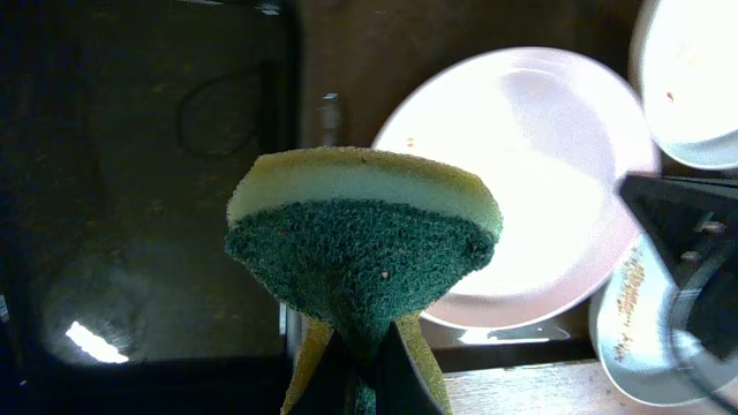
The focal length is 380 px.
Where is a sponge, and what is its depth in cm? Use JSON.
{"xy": [364, 225], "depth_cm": 7.7}
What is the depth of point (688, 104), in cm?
25.7
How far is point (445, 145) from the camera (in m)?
0.24
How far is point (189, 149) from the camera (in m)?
0.22
